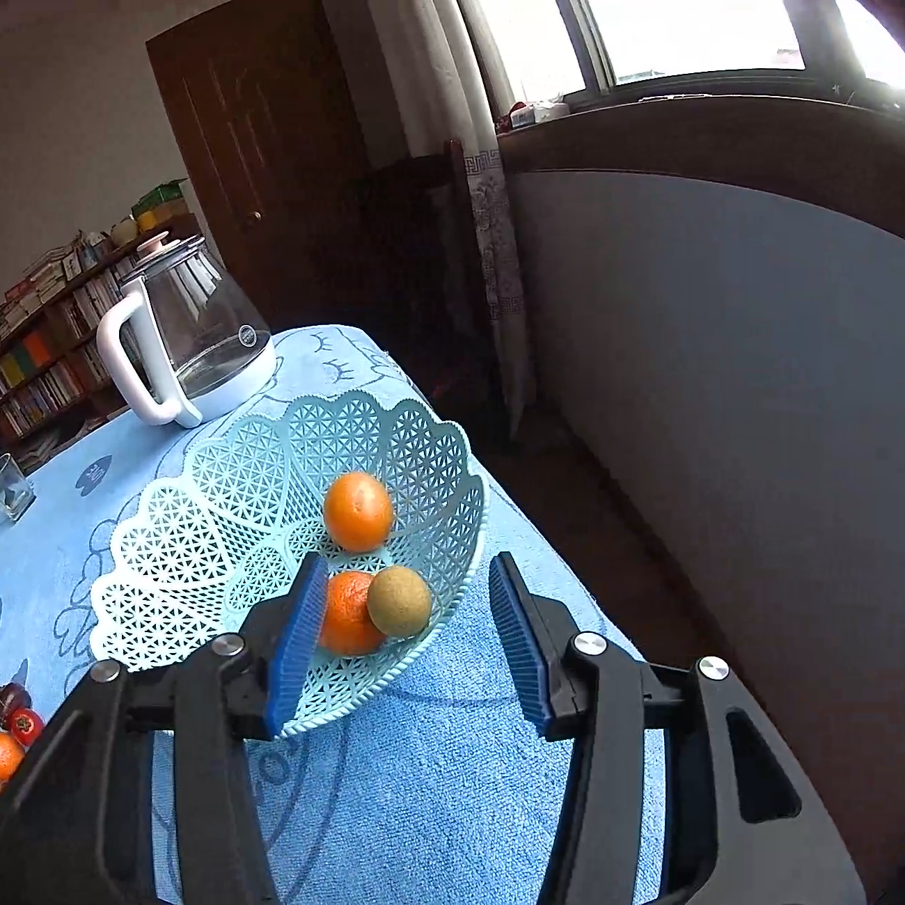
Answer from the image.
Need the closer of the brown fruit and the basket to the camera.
The brown fruit.
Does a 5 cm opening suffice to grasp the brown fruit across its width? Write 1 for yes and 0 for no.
1
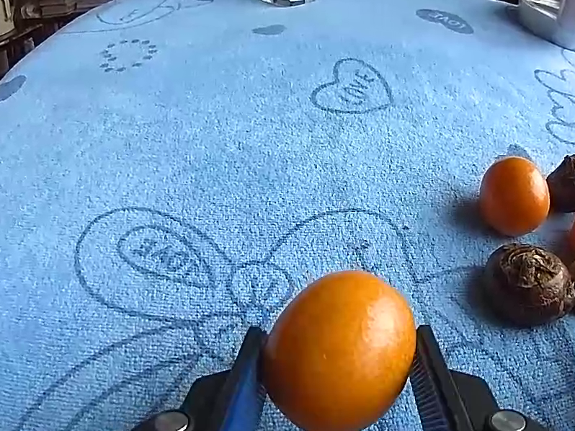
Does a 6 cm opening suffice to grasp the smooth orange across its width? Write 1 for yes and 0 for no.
1
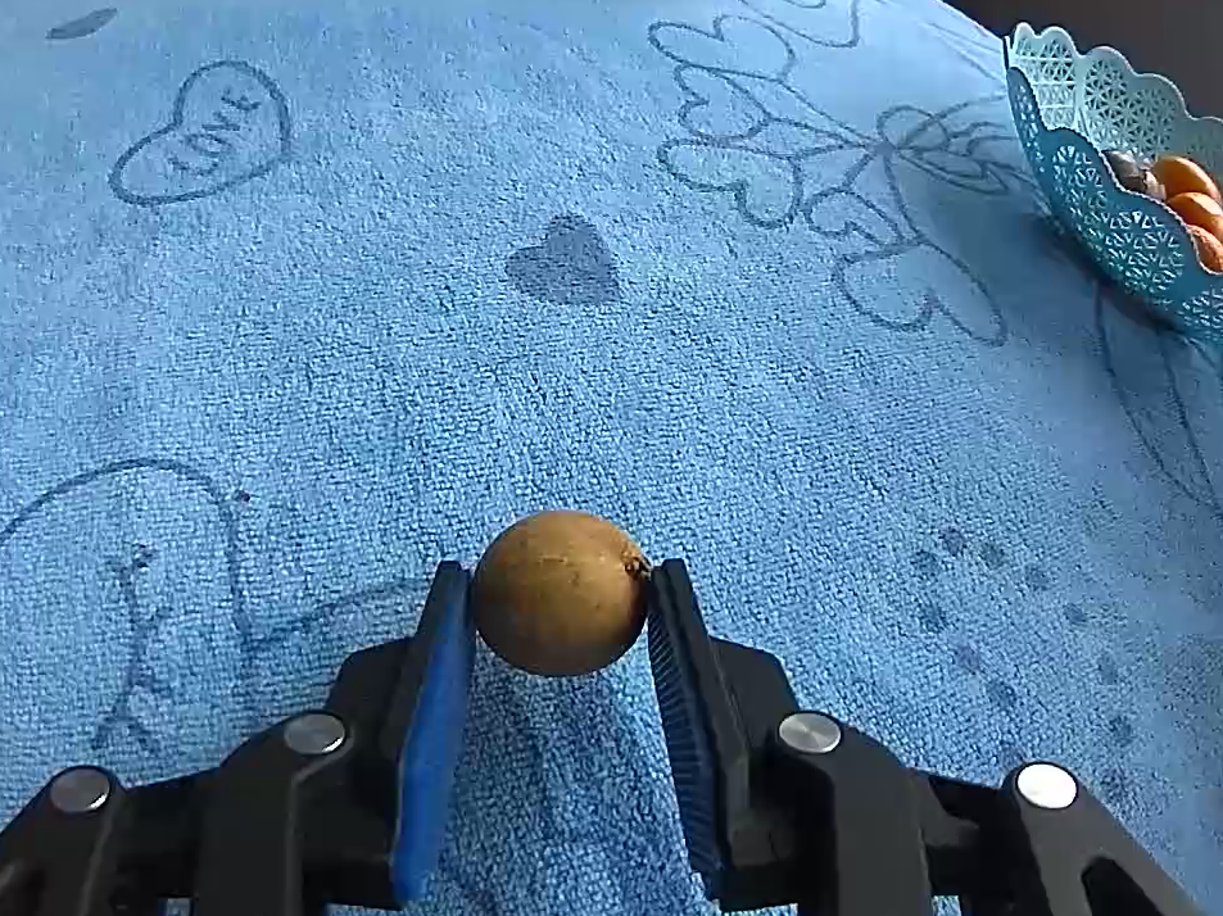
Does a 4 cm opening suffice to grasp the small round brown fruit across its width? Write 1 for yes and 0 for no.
1
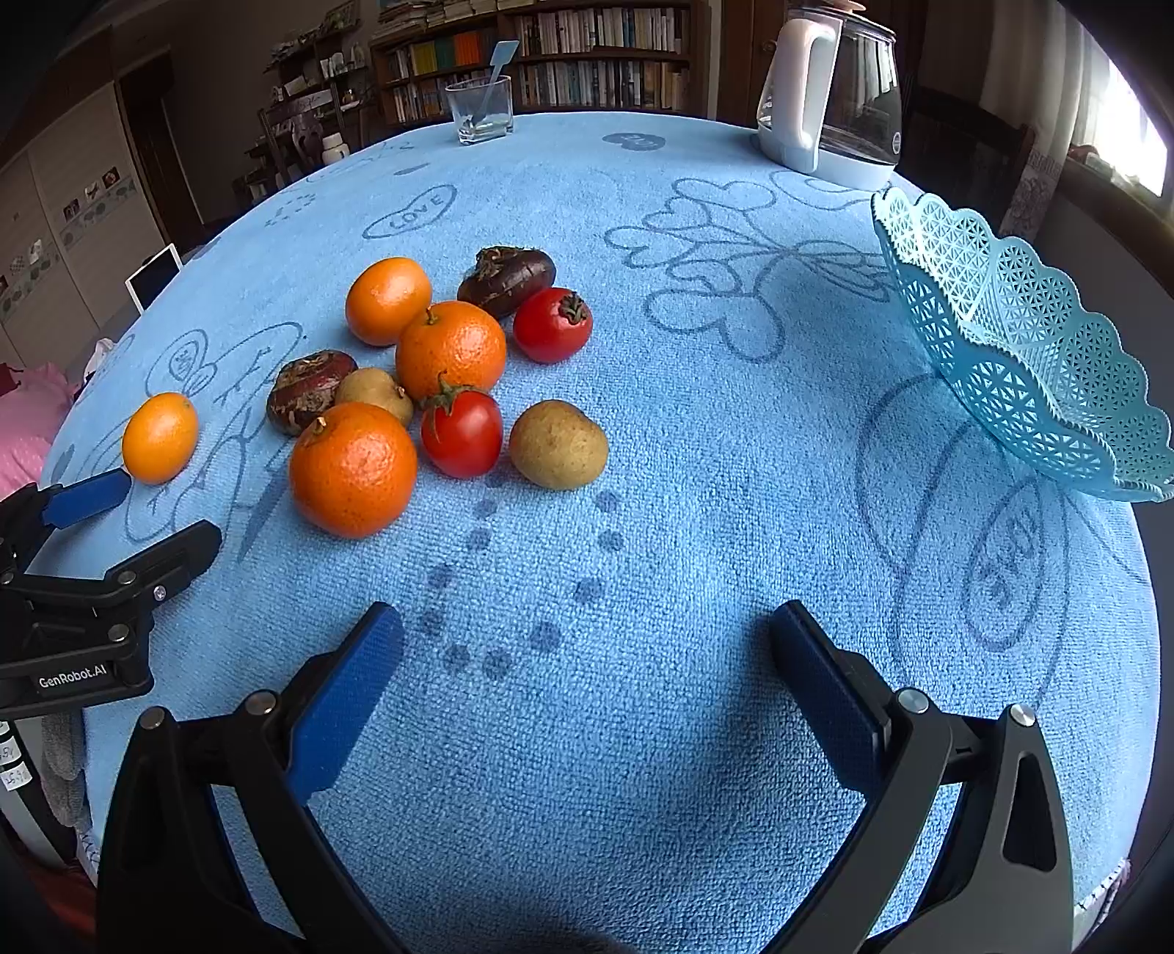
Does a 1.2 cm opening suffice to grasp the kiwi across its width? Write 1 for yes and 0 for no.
0
